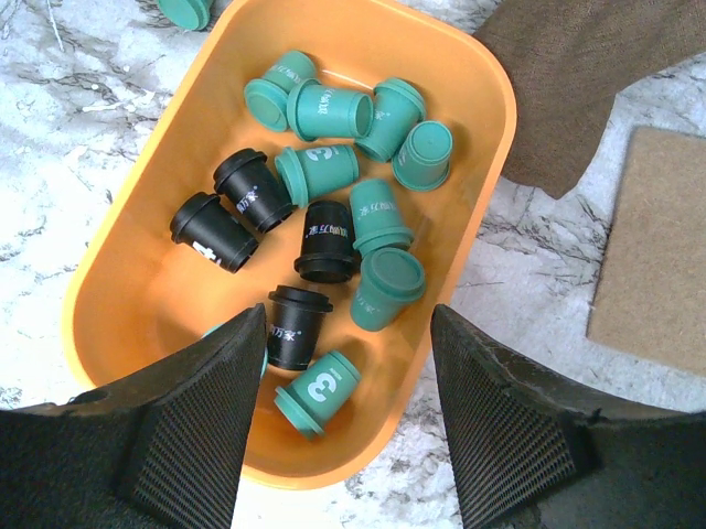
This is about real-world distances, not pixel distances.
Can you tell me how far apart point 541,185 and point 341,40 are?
0.152m

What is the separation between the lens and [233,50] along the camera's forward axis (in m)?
0.235

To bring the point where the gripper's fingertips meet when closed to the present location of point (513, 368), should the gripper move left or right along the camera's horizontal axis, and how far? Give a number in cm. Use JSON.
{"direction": "right", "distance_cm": 3.9}

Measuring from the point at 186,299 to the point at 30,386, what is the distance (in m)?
0.104

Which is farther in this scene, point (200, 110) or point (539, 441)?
point (200, 110)

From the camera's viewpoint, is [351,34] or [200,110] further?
[351,34]

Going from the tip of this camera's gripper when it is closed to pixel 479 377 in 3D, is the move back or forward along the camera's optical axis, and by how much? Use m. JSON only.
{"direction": "back", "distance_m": 0.055}

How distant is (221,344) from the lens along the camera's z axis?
105 millimetres

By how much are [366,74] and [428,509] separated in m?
0.270

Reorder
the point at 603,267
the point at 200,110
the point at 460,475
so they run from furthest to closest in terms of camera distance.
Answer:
the point at 603,267, the point at 200,110, the point at 460,475

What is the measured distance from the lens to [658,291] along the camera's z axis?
0.265 metres

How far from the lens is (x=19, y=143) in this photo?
0.904 ft

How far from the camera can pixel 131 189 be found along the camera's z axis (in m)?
0.205

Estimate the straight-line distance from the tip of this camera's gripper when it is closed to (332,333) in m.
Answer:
0.114

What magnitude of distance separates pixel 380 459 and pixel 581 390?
0.199 m

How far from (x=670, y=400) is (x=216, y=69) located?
33.1cm

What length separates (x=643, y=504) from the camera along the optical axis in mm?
47

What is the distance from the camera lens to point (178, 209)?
0.817 ft

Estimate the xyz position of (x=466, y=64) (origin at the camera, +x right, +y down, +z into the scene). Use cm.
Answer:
(6.0, -11.1, 23.5)

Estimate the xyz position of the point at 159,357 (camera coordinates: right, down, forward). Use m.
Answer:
(-0.112, 0.052, 0.246)

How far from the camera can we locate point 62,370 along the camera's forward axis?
25.4 centimetres

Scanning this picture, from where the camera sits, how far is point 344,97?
23.9cm

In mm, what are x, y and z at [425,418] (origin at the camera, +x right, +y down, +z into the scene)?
(42, 91, 259)

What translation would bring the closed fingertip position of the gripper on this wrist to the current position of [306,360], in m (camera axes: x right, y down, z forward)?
(-0.021, 0.034, 0.089)

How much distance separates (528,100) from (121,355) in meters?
0.257

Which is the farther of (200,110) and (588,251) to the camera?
(588,251)

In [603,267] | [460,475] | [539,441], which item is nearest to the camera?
[539,441]
